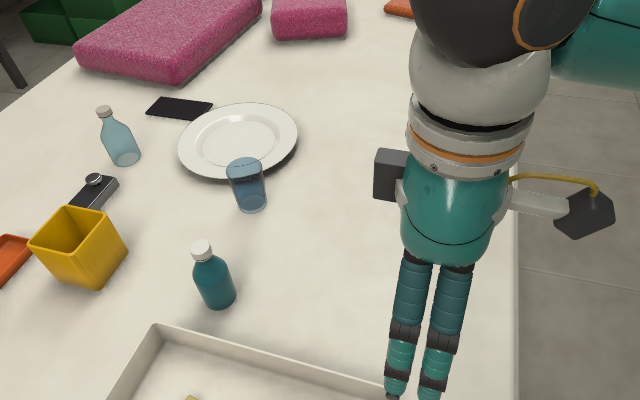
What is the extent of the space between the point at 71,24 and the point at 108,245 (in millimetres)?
2968

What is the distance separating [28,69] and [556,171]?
3.233 meters

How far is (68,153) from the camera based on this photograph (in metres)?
0.971

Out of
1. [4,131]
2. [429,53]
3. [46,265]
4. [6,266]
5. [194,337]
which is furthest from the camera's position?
[4,131]

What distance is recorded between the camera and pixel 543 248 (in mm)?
1656

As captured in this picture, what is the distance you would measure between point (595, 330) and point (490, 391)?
1103 millimetres

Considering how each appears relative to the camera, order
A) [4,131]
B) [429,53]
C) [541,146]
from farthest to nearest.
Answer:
[541,146] > [4,131] > [429,53]

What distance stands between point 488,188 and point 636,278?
170.1cm

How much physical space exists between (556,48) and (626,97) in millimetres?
2629

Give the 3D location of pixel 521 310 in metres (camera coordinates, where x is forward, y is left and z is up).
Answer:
(1.486, -0.686, -0.376)

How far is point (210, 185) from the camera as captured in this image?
870 mm

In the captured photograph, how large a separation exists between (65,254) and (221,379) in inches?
11.57

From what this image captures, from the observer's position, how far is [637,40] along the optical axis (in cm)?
17.3

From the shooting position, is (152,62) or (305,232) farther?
(152,62)

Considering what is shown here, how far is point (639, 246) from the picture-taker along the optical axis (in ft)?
5.363

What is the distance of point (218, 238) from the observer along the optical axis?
77.4cm

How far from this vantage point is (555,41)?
0.159 meters

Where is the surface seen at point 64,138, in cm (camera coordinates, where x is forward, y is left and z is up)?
(101.2, 59.2, 14.3)

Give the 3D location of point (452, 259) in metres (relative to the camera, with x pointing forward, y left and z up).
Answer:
(0.234, -0.071, -0.032)

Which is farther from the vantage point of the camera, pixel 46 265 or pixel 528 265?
pixel 528 265

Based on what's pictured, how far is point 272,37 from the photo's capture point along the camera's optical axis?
1299 millimetres

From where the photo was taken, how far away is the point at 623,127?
2.114 meters

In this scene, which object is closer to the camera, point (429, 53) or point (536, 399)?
point (429, 53)
